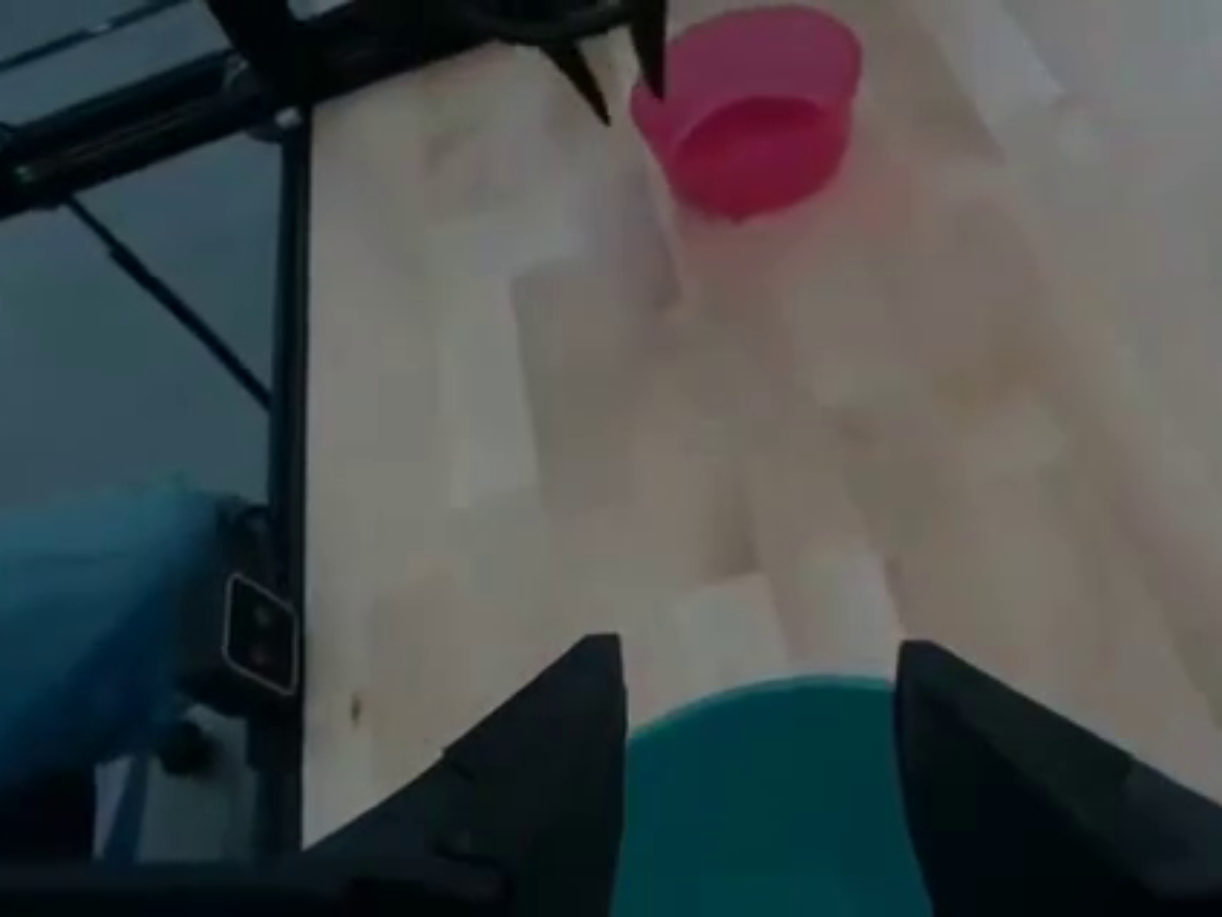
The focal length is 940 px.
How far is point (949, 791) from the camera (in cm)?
8.5
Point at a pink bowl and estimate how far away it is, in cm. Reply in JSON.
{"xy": [747, 128], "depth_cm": 48.8}
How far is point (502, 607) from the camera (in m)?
0.40
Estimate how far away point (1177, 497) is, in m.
0.36
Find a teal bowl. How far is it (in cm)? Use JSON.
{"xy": [759, 846], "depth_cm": 22.1}
